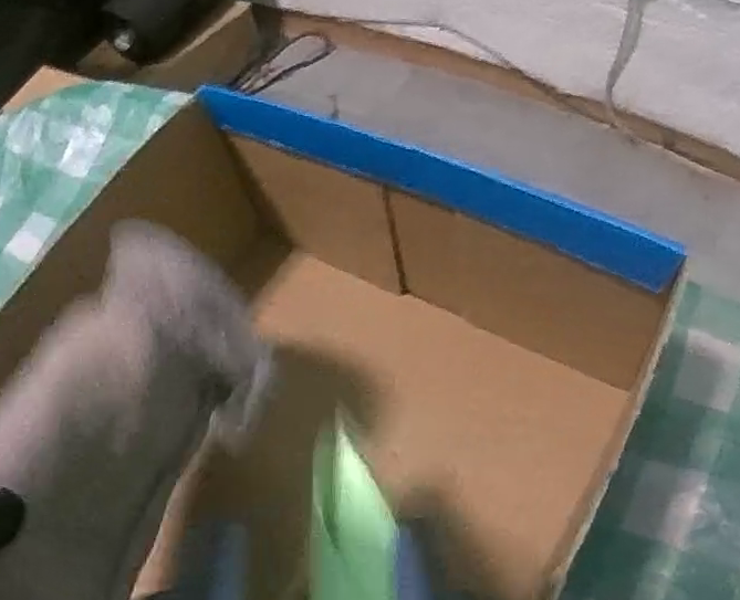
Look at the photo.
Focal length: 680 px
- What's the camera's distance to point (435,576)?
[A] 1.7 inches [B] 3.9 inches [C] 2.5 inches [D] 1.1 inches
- B
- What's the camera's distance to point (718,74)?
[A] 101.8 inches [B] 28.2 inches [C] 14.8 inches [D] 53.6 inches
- B
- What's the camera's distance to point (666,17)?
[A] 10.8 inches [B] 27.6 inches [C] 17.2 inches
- B
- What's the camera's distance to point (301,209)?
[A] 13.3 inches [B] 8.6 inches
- A
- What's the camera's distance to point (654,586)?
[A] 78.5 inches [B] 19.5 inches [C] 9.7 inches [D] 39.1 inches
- C
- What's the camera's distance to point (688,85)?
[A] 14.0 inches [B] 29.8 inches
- B
